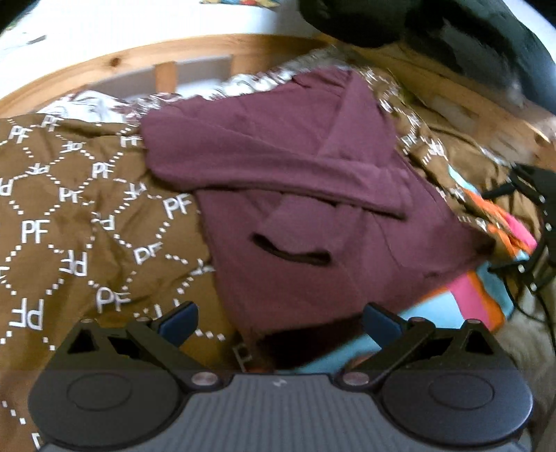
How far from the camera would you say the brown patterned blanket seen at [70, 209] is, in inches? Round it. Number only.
8
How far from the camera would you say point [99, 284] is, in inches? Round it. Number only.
7
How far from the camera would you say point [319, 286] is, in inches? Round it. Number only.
8
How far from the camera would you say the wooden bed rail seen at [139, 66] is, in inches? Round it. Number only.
14
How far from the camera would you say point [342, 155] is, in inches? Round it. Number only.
14
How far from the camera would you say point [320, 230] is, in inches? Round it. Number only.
10
